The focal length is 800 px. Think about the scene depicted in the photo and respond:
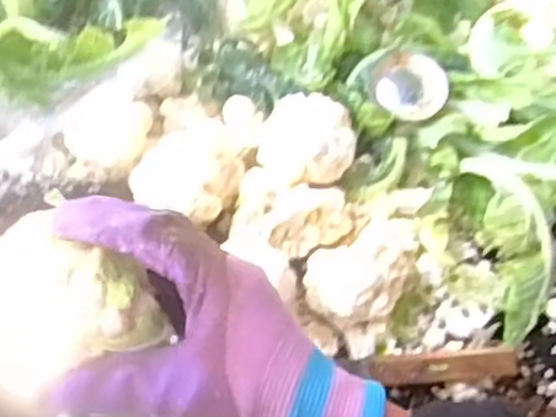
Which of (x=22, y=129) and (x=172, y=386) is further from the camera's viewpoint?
(x=22, y=129)

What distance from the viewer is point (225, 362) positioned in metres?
0.348

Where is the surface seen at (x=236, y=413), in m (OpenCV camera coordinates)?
(-0.018, 0.088, 0.347)

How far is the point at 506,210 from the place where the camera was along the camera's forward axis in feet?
2.019

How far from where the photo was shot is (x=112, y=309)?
359mm

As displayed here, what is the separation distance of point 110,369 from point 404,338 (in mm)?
293

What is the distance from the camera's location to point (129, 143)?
25.67 inches

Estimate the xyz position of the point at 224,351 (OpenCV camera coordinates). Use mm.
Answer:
(-23, 62, 349)

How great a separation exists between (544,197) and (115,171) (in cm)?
34.3

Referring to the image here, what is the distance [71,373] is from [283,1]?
444 mm

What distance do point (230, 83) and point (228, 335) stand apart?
38.6 centimetres

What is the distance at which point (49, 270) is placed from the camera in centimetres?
36.1

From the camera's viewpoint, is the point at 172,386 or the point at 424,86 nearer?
the point at 172,386

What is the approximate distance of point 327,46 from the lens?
685mm

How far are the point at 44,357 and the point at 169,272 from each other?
65 millimetres

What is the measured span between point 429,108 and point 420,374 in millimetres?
223

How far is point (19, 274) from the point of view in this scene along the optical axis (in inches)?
14.36

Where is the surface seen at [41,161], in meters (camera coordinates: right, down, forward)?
(-0.194, -0.038, 0.652)

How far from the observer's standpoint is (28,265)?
36.5cm

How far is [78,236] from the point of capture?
366 millimetres
